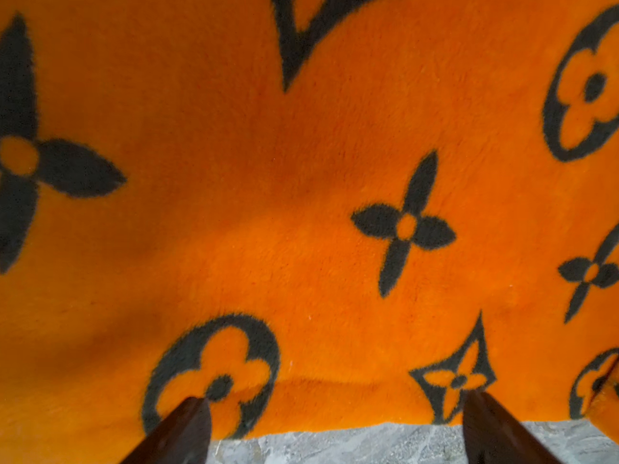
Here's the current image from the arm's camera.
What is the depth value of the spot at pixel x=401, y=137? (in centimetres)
Approx. 11.7 centimetres

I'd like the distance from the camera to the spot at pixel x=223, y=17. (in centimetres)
Approx. 9.4 centimetres

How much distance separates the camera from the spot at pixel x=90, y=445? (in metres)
Approx. 0.148 metres

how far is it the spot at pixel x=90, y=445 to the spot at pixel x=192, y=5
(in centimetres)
Approx. 16.4 centimetres

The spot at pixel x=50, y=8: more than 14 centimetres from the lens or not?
No

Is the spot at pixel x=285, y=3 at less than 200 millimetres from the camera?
Yes

